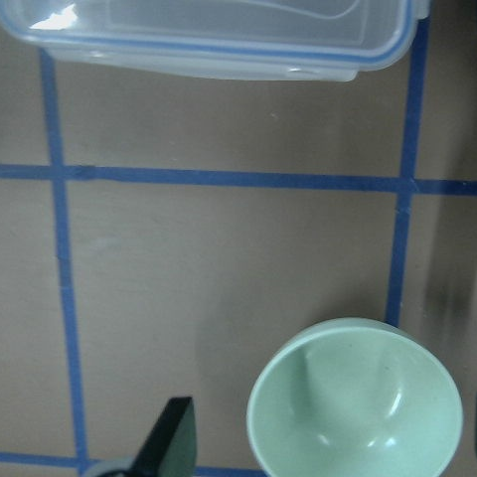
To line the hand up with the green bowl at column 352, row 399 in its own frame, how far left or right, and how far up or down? 2.7 centimetres to the right and 8.0 centimetres down
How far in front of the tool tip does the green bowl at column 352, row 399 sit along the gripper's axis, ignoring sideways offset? 17.6 centimetres
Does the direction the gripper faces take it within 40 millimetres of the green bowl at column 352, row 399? no
